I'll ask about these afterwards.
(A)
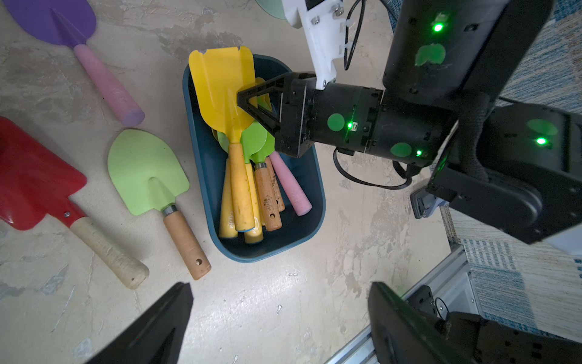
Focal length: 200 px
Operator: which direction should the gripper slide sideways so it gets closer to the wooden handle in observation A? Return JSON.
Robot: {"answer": "left"}
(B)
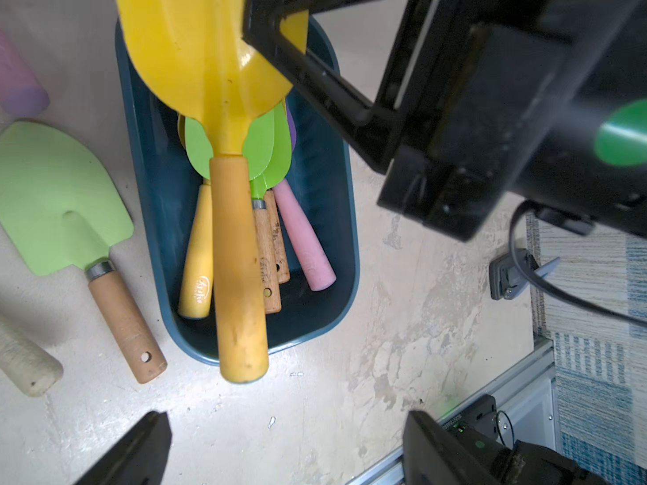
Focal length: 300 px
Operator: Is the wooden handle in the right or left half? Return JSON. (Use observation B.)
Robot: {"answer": "left"}
